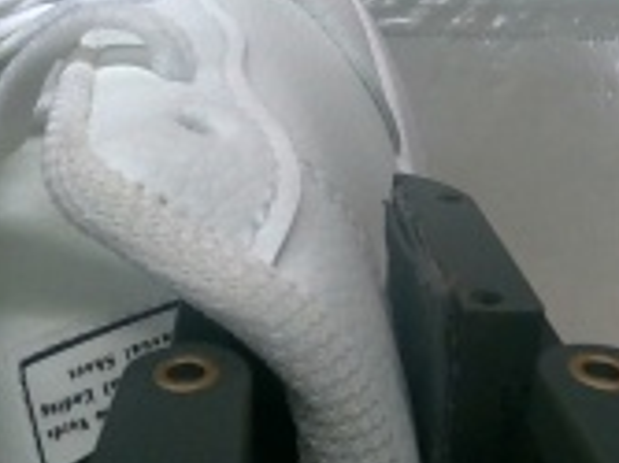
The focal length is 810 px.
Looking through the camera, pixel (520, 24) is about 29.6 centimetres away.
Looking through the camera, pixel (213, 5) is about 10.6 centimetres away.
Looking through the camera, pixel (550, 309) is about 22.3 centimetres away.
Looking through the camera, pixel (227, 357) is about 7.6 centimetres away.
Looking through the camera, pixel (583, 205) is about 24.2 centimetres away.
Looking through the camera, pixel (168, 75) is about 9.3 centimetres away.
